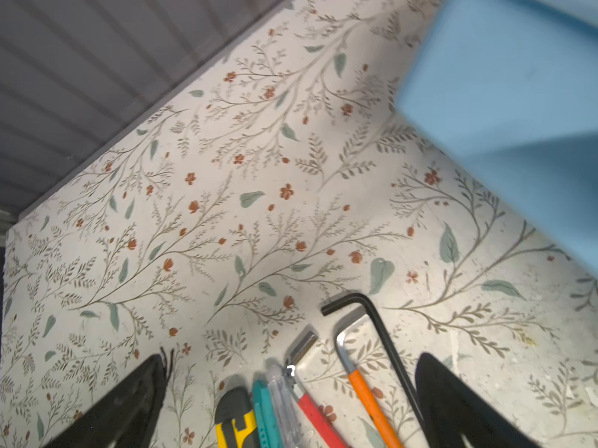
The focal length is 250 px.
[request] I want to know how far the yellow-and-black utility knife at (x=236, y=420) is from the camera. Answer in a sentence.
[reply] It's about 22.3 cm away.
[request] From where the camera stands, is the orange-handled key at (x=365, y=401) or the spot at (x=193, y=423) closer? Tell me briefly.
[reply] The orange-handled key at (x=365, y=401).
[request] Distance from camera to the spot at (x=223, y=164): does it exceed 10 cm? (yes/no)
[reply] Yes.
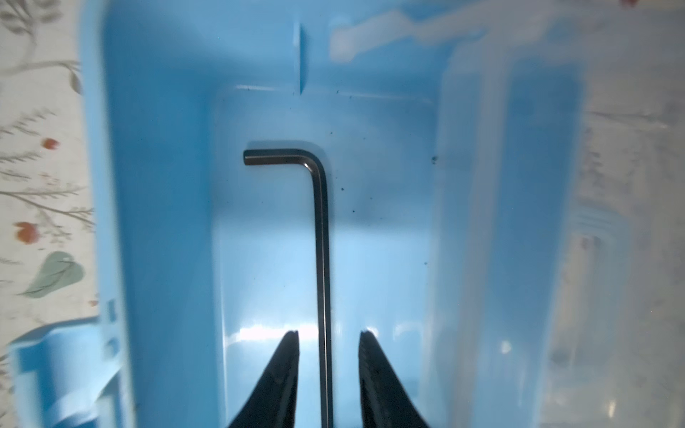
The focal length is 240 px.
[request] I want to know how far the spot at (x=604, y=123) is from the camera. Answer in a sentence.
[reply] It's about 16.5 cm away.
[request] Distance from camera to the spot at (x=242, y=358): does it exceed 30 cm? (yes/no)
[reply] No.
